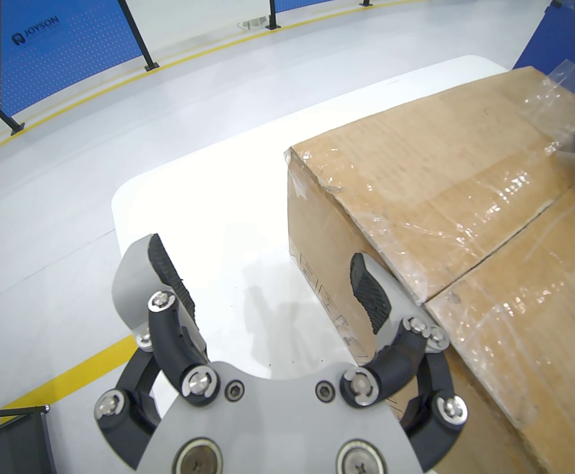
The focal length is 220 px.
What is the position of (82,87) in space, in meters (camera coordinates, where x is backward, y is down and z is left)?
(-1.898, -1.499, 1.901)

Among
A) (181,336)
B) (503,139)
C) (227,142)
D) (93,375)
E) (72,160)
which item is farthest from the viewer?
(72,160)

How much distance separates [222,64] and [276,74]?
0.583 meters

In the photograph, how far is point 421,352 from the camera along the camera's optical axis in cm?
7.6

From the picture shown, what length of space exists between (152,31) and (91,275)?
2.349 m

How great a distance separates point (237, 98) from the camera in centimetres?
166.8

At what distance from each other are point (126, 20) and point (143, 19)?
0.468ft

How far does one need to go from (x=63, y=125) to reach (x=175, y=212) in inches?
93.77

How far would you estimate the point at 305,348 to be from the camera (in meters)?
0.226

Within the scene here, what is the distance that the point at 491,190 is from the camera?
0.403ft

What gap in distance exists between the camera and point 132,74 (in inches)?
79.18

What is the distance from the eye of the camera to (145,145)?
1467 mm

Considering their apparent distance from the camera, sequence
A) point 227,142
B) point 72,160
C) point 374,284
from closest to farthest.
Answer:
point 374,284 → point 227,142 → point 72,160

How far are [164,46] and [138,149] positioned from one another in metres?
1.457

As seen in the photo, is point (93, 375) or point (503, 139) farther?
point (93, 375)

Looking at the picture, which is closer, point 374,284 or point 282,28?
point 374,284

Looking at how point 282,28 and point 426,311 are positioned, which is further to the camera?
point 282,28

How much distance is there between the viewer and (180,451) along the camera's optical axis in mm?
47

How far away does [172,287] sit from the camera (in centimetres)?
9.3

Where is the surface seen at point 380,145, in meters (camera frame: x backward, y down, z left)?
(-0.143, -0.066, -0.069)

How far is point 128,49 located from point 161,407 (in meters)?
2.925

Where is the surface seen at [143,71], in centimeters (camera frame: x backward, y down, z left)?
(-202.4, -171.0, 135.3)

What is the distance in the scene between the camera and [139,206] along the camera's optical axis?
1.098 feet
